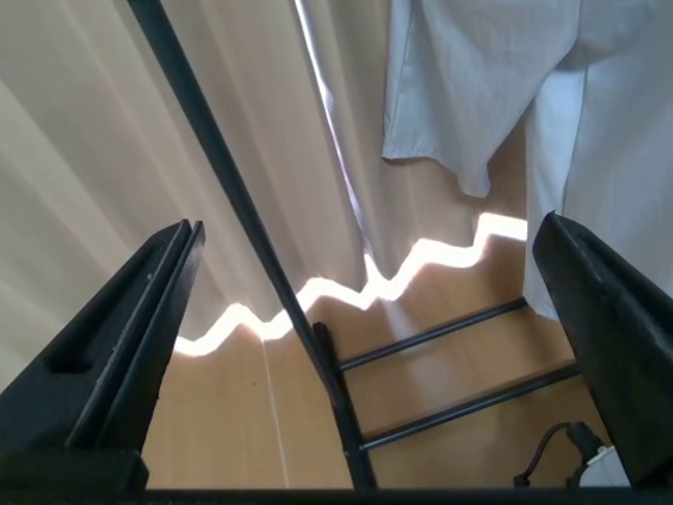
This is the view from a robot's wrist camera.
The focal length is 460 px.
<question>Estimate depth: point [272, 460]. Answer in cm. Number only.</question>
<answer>78.7</answer>
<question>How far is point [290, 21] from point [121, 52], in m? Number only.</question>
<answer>0.194</answer>
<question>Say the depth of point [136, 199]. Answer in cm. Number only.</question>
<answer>64.5</answer>
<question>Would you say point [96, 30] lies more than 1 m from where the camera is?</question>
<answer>no</answer>
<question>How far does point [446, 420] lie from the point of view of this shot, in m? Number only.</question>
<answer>0.759</answer>
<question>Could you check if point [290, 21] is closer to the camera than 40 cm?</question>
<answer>no</answer>
